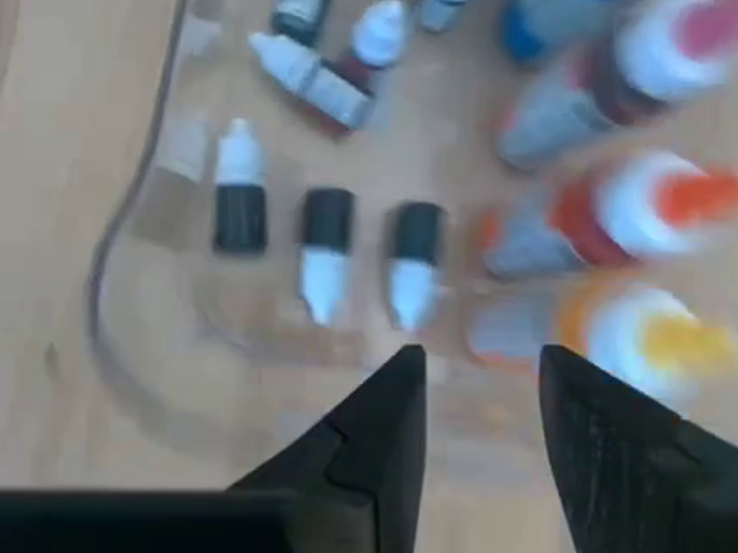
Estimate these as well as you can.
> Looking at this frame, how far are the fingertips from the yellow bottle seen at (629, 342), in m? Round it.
Approx. 0.06 m
